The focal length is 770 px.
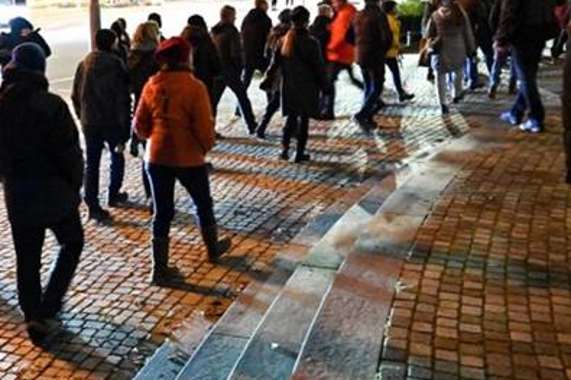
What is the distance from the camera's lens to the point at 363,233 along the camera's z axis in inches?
243

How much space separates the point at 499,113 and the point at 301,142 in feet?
12.4

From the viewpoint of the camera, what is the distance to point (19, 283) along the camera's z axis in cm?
472

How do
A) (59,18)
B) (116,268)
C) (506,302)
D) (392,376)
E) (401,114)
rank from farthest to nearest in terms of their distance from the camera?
(59,18) → (401,114) → (116,268) → (506,302) → (392,376)

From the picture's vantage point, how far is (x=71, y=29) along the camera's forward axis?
107 ft

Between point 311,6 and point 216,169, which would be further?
point 311,6

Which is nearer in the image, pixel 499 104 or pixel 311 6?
pixel 499 104

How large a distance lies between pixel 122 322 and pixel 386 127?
664 cm

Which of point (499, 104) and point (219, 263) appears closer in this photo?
point (219, 263)

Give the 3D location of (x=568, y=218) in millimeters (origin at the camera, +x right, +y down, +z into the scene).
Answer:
(2174, 210, 6301)

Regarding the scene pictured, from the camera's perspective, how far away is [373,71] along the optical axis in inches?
422

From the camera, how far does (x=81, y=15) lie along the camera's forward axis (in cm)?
4262

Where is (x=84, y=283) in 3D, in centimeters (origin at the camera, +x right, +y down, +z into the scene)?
(-145, 68, 555)

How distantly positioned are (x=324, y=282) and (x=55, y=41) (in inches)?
961

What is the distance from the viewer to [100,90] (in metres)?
6.89

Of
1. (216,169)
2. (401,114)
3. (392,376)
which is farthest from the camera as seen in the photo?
(401,114)

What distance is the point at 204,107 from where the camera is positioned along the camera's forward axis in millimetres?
5533

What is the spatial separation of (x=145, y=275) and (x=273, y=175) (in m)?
3.06

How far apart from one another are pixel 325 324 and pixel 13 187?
6.64ft

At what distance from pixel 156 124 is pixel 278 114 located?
690cm

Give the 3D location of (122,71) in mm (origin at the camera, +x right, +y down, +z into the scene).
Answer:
(-1509, -1094, 6989)

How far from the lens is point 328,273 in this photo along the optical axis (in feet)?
18.1

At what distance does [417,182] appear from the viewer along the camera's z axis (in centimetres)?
766
